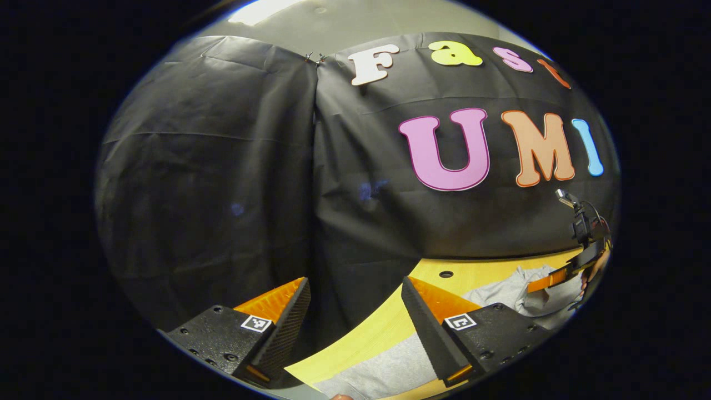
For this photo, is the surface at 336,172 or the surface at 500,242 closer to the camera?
the surface at 500,242
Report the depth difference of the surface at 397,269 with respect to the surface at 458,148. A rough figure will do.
17 centimeters
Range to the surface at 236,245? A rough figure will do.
39 centimeters
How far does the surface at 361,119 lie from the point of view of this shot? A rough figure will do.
67 centimeters
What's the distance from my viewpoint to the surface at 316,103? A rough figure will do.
72 centimeters
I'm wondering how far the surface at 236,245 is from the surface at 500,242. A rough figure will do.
86 centimeters
